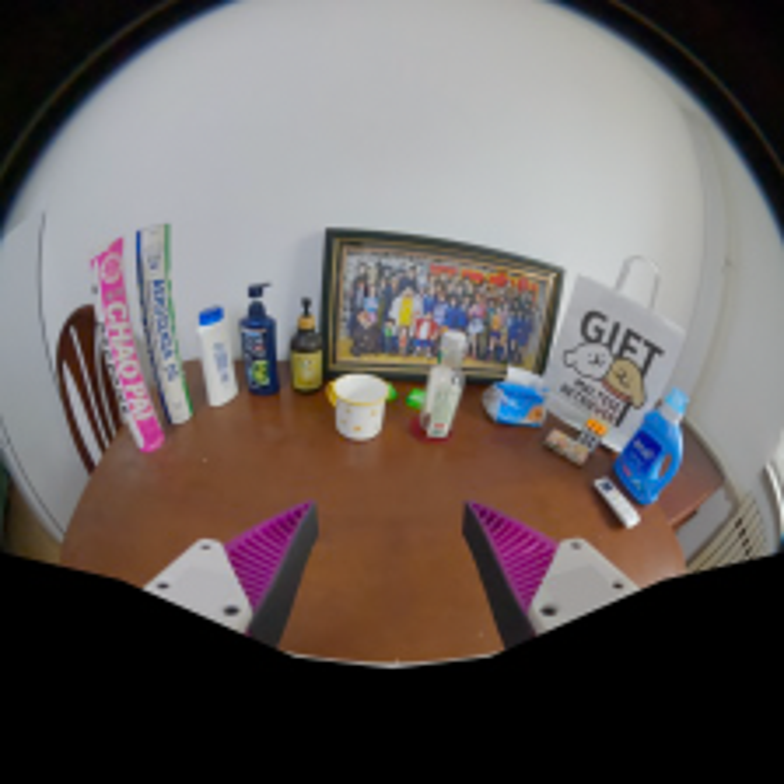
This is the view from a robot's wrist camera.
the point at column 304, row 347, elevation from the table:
112 mm
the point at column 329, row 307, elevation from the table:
169 mm
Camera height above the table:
383 mm
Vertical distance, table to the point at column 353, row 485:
0 mm
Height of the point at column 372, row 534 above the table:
0 mm
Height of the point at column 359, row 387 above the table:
68 mm
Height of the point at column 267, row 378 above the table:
46 mm
